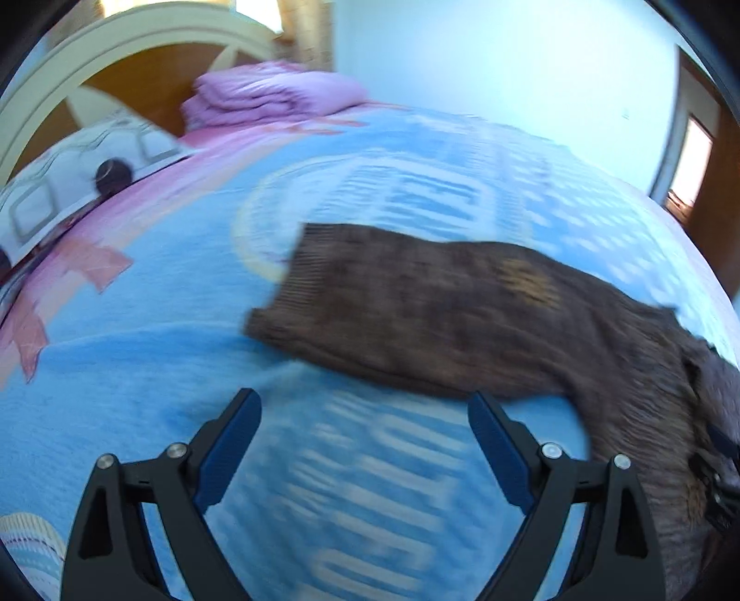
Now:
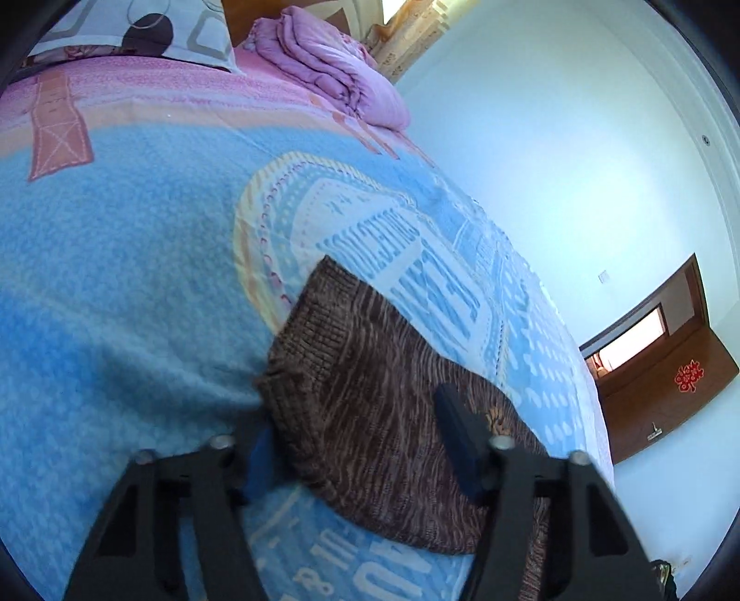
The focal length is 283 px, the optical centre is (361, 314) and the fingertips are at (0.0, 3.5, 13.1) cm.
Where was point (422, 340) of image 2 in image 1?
[412, 238]
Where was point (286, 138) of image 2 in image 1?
[255, 171]
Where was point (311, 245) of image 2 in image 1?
[295, 224]
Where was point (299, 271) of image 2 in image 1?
[289, 242]
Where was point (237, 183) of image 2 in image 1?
[229, 218]
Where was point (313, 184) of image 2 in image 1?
[287, 187]
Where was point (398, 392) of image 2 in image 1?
[390, 278]
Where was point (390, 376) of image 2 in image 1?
[377, 270]
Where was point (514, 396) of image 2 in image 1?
[547, 247]
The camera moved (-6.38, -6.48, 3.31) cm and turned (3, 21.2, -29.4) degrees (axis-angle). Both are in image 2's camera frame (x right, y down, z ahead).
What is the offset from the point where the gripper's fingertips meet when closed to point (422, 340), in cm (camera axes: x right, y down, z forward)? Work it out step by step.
Same point in image 1: (412, 238)
Lens distortion: small
Without the rotation = (412, 238) rotated by (-3, -21.2, 29.4) degrees = (337, 262)
Parallax in x = 337 - 422 = -85 px
Pixels from centre = 337 - 361 = -24 px
Depth = (focal length * move right - pixels from centre * move ahead) / parallax = (283 * (-6.38) - (-24) * 3.31) / (-85) = (-1805.54 - (-79.44)) / (-85) = -1726.1 / (-85) = 20.3 cm
Right of the camera = (x - centre x) * depth / focal length = (422 - 361) * 20.3 / 283 = 4.4 cm
Down from the camera = (y - centre y) * depth / focal length = (340 - 314) * 20.3 / 283 = 1.9 cm
From the fingertips = (right, down, depth) - fingertips = (4.4, 1.9, 20.3) - (0.0, 3.5, 13.1) = (4.4, -1.6, 7.2) cm
Between the fingers? no
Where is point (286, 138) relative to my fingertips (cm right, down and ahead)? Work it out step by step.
Same point in image 1: (255, 171)
Lens distortion: too large to triangulate
Estimated depth ≈ 25.2 cm
Right of the camera ≈ -8.1 cm
Down from the camera ≈ -18.9 cm
From the fingertips = (right, down, depth) - fingertips = (-8.1, -18.9, 25.2) - (0.0, 3.5, 13.1) = (-8.1, -22.4, 12.1) cm
Between the fingers? no
